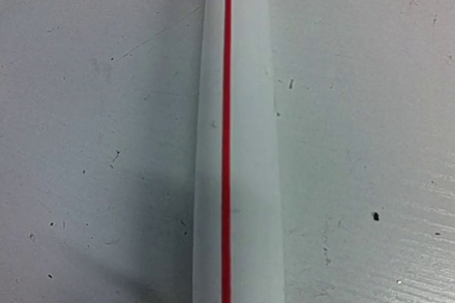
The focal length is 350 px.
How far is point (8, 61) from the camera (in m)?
0.180
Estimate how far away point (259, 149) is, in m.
0.112
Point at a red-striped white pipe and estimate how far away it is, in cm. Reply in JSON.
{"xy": [237, 258], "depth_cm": 9.8}
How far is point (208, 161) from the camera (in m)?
0.112
